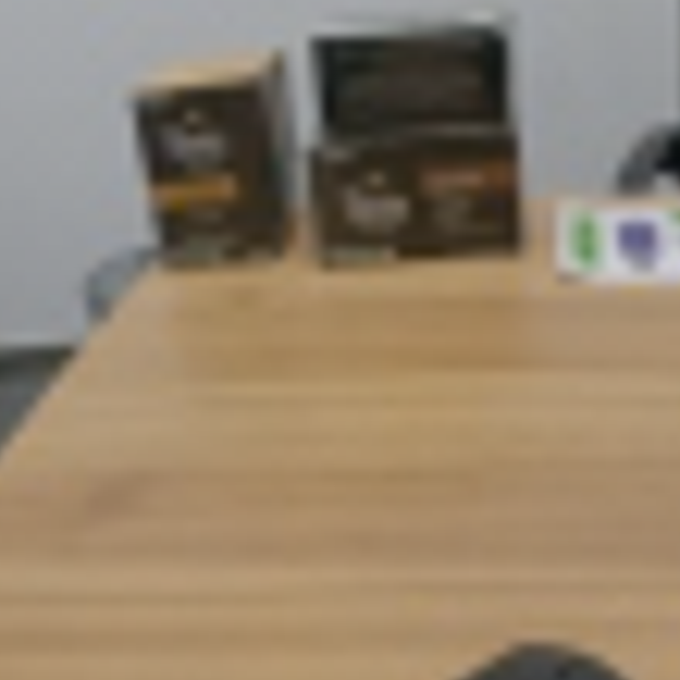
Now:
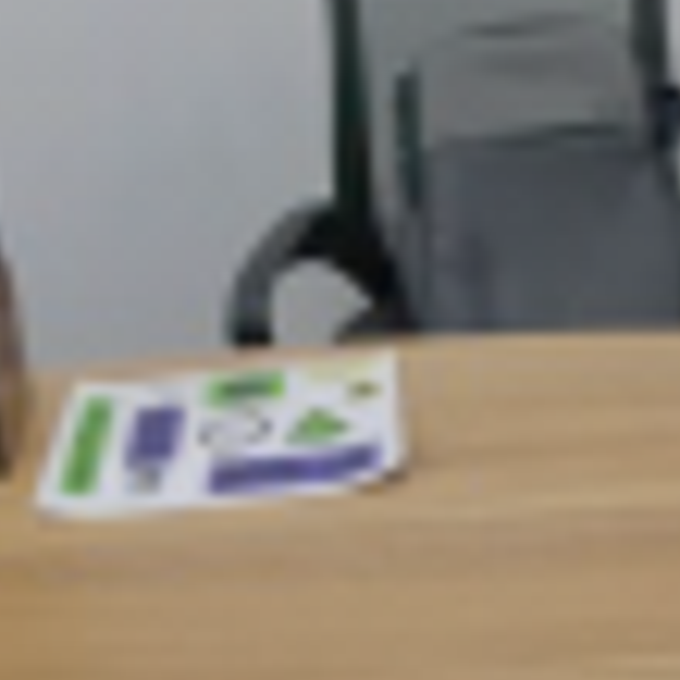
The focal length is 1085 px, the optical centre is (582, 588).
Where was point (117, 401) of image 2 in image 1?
[599, 216]
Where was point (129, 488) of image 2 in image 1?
[629, 266]
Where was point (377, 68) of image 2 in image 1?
out of view
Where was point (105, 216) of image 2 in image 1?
hidden
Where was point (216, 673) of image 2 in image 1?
out of view
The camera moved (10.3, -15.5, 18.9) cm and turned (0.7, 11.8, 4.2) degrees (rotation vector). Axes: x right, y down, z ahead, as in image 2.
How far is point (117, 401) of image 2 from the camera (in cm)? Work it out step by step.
In image 1: (599, 216)
Lens distortion: too large to triangulate
Depth ≈ 58.7 cm
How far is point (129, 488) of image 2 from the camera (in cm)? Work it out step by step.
In image 1: (629, 266)
Lens distortion: too large to triangulate
Depth ≈ 52.6 cm
